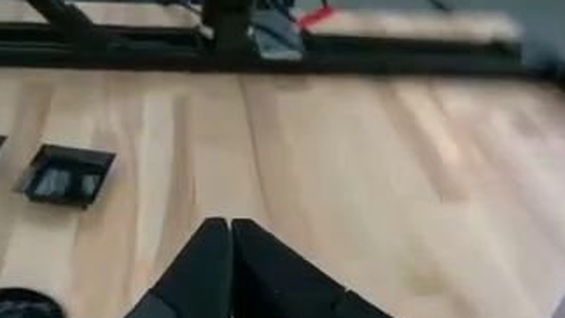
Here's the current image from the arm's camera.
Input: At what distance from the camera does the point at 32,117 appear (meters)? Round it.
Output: 0.49 m
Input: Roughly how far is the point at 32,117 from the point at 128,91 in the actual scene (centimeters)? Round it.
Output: 10 cm
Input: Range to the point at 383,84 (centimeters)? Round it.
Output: 63 cm
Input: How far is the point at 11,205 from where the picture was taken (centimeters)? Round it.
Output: 40 cm
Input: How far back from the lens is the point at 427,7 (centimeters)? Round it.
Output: 316 cm
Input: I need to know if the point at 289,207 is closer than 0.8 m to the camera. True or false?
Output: true
